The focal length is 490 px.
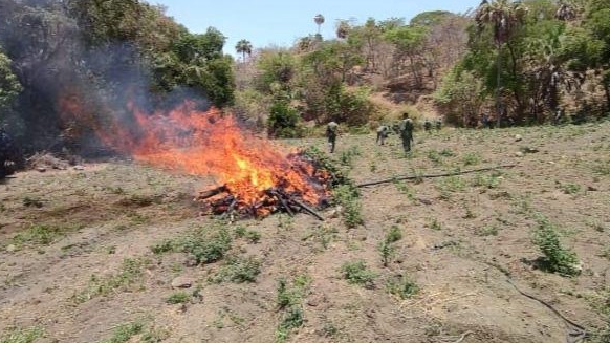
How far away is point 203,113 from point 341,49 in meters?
17.8

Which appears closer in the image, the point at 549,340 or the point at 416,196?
the point at 549,340

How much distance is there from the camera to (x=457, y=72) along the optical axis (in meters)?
36.2

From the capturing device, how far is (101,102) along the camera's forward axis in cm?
2076

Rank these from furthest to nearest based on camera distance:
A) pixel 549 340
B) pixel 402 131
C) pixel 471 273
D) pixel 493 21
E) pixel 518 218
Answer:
pixel 493 21
pixel 402 131
pixel 518 218
pixel 471 273
pixel 549 340

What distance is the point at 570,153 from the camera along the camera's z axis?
15583 mm

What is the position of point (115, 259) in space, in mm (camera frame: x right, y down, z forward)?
(-3077, 1430, 7832)

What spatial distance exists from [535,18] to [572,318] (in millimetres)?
34870

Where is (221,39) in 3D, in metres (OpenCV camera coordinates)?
(-5.26, -8.33, 30.31)

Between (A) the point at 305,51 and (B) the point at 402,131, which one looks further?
(A) the point at 305,51

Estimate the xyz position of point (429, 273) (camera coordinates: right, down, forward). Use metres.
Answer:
(1.69, 1.39, 6.72)

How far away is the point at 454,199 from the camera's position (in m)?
10.7

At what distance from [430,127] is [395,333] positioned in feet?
87.3

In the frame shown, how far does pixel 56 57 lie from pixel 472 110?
91.2 feet

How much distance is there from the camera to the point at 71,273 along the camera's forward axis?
7.42m

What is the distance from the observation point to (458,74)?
36.1 m

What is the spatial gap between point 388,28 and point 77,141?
34.6 m

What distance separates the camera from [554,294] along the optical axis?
19.8ft

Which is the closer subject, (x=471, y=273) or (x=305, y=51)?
(x=471, y=273)

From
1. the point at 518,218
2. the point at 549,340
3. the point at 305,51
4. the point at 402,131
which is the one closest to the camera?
the point at 549,340

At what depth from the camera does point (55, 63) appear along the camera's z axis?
1864 cm

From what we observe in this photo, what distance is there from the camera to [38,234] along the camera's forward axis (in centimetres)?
925

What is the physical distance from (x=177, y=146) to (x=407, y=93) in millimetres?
26318
